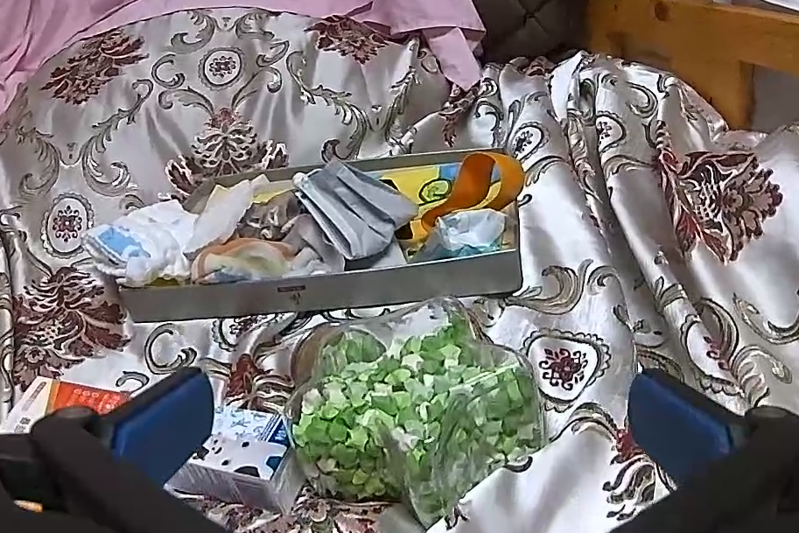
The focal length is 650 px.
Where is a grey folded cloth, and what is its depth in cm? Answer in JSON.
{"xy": [353, 205], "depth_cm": 54.6}
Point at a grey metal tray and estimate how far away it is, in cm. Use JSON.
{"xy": [327, 292], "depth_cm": 51.7}
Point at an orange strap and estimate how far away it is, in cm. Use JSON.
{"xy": [476, 178], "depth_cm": 57.3}
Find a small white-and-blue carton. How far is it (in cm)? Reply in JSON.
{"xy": [240, 454], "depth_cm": 35.6}
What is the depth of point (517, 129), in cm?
71.9
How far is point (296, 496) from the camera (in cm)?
35.8
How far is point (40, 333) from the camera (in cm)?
49.2
